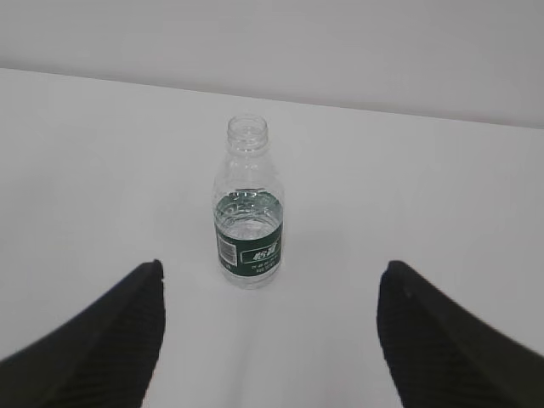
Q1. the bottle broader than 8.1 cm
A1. no

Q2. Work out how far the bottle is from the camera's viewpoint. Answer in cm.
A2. It's roughly 32.8 cm from the lens.

